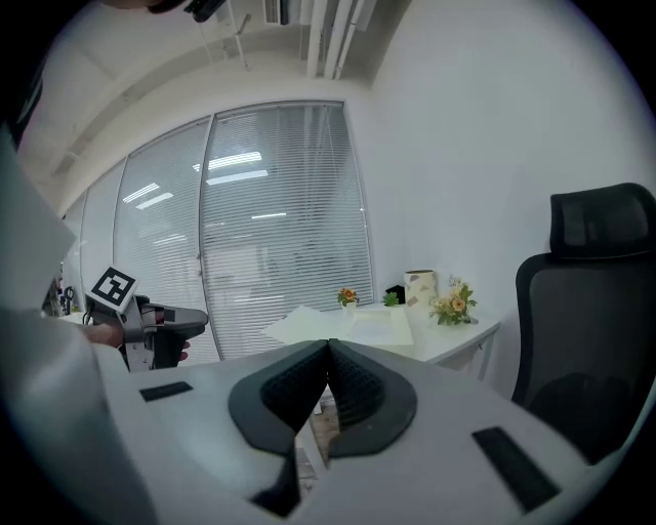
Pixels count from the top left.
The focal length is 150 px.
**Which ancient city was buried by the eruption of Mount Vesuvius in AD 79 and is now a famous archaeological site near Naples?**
The city was Pompeii.

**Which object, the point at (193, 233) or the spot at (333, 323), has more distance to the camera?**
The point at (193, 233).

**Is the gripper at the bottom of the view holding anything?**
No, its black fingers have nothing between them.

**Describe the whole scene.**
This is a wide-angle view of a white-walled office room, with tall glass panels covered by blinds. A white desk with flowers and a patterned container stands near the wall, and a black mesh chair is on the right. On the left, a hand holds a device with a black and white square marker on it, and black gripper fingers are in the foreground.

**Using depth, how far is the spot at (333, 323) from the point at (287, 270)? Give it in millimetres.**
Around 421 mm, point to point.

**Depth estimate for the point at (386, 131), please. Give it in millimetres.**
950 mm from the camera.

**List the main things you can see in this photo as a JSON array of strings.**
["black mesh office chair", "white desk", "orange flowers", "peach-coloured flowers", "patterned cylindrical container", "window blinds", "handheld device with a black and white square marker", "black gripper fingers", "ceiling pipes"]

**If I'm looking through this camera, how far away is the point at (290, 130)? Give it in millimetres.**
It's about 920 mm away.

